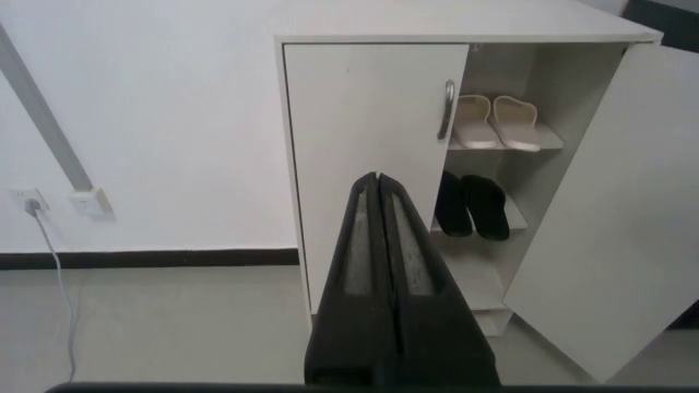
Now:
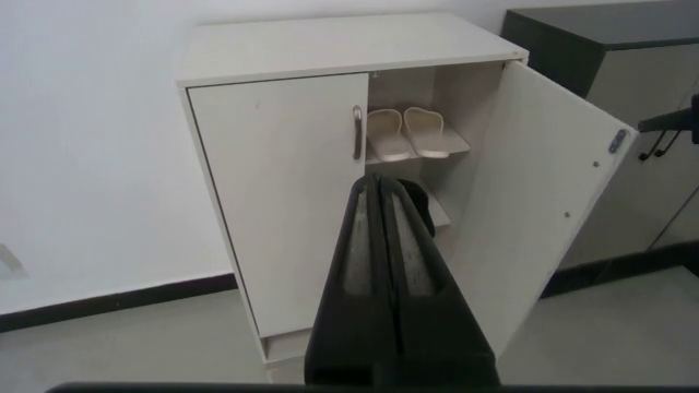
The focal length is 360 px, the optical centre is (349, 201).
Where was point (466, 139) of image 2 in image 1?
[561, 136]
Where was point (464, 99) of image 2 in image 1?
[565, 91]
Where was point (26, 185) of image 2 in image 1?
[126, 137]
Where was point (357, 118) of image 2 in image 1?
[448, 95]
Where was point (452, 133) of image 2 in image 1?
[545, 129]
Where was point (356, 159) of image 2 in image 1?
[440, 140]
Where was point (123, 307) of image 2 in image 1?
[190, 264]
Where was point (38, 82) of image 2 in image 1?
[149, 41]
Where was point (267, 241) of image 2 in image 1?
[335, 215]
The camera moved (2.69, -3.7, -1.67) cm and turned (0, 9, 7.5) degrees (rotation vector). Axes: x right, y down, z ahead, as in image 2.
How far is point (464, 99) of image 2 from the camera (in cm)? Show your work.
In image 1: (565, 91)
Lens distortion: small
With the camera's turn undone = (565, 91) rotated by (0, -9, -7.5) degrees = (480, 77)
Shift in y = 77 − 99 = -22 px
Pixels from centre = 77 − 201 = -124 px
Depth = (focal length × move down − pixels from centre × move ahead) / shift = (360 × (-3.7) − (-124) × (-1.67)) / (-22) = (-1332 − 207.08) / (-22) = -1539.08 / (-22) = 70.0 cm
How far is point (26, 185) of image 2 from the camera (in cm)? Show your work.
In image 1: (126, 137)
Lens distortion: small
With the camera's turn undone = (126, 137) rotated by (0, -9, -7.5) degrees = (31, 166)
Shift in y = 166 − 185 = -19 px
Pixels from centre = 166 − 201 = -35 px
Depth = (focal length × move down − pixels from centre × move ahead) / shift = (360 × (-3.7) − (-35) × (-1.67)) / (-19) = (-1332 − 58.45) / (-19) = -1390.45 / (-19) = 73.2 cm
